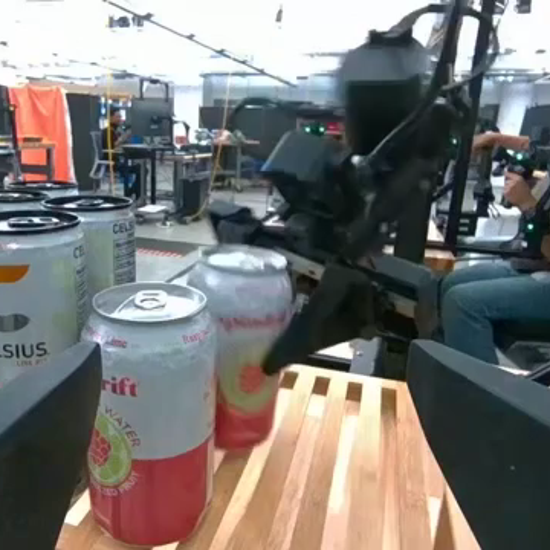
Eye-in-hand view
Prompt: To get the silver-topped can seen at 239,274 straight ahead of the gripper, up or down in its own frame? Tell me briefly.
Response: It's down in the gripper's frame.

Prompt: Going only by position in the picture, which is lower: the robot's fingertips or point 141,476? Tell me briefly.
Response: In the picture, point 141,476 appears lower than the robot's fingertips.

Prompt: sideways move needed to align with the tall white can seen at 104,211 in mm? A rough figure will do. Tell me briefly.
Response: 77 millimetres left, approximately.

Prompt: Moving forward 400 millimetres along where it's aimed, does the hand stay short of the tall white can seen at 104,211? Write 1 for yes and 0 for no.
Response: 0

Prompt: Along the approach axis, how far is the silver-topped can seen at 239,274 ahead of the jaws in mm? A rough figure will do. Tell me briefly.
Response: Approx. 170 millimetres.

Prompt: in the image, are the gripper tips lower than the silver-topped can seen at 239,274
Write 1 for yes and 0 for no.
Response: 1.

